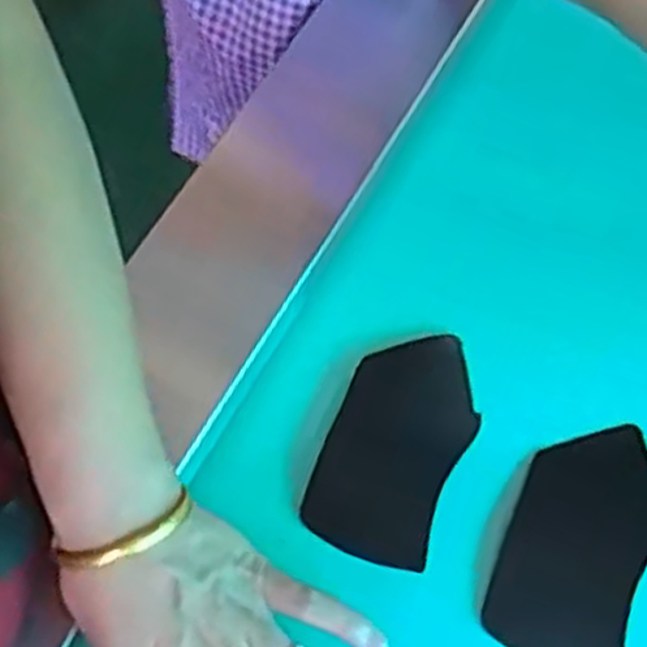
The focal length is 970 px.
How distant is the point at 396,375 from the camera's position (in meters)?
0.539

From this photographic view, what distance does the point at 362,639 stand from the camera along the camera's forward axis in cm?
43.3

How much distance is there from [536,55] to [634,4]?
17.8cm

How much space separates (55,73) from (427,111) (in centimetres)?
28.1

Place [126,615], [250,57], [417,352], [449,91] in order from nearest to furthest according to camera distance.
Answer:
[126,615], [417,352], [449,91], [250,57]

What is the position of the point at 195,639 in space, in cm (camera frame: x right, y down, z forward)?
(-5.4, 13.4, 40.8)

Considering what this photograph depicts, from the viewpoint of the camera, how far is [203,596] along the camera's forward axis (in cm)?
41.6

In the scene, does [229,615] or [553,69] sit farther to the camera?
[553,69]

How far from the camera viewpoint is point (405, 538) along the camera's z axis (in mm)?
484

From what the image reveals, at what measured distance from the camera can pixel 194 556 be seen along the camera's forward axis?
423mm

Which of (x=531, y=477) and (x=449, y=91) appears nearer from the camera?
(x=531, y=477)

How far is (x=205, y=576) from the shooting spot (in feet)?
1.382

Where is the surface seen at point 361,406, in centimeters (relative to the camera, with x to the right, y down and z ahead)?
(2.1, 4.6, 53.4)

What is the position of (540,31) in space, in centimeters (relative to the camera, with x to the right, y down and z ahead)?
(13.0, -17.3, 58.7)

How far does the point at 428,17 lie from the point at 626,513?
38.8 cm

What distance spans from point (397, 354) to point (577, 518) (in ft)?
0.437

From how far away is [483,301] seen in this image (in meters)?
0.573

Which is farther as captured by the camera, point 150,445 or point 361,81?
point 361,81

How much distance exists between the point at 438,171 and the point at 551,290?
101 mm

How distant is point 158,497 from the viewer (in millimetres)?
409

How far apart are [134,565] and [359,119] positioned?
17.41 inches

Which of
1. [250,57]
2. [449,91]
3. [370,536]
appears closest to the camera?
[370,536]

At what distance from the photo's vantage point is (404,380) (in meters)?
0.537
